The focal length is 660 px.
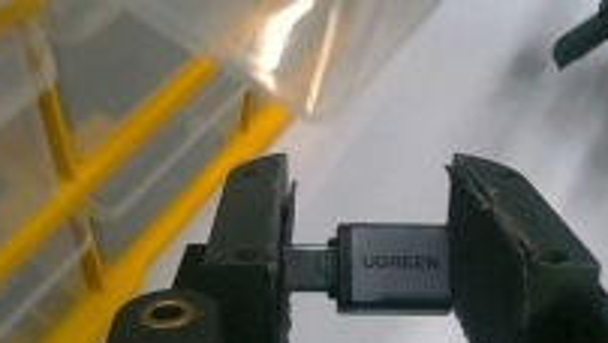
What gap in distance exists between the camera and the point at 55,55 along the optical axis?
194 millimetres

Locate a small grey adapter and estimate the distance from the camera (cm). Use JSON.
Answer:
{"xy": [395, 266], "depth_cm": 9.3}

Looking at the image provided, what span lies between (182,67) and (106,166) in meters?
0.052

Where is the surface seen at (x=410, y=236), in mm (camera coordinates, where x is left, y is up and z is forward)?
(-15, -9, 94)

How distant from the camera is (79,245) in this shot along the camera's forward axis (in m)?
0.251

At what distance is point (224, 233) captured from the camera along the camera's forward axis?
0.084 m

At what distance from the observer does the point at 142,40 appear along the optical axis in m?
0.233

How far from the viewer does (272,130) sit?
0.392 meters

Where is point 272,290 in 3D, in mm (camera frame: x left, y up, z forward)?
(4, -14, 78)

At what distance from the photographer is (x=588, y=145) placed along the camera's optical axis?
17.77 inches

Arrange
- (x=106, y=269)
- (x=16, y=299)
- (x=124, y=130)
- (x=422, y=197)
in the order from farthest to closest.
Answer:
(x=422, y=197), (x=106, y=269), (x=124, y=130), (x=16, y=299)

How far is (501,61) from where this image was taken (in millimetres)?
484

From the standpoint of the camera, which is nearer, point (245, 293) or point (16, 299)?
point (245, 293)

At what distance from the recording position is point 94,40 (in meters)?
0.208

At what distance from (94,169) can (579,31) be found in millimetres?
335

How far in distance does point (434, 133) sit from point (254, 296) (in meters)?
0.375

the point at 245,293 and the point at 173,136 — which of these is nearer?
the point at 245,293

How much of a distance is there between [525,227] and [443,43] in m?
0.425
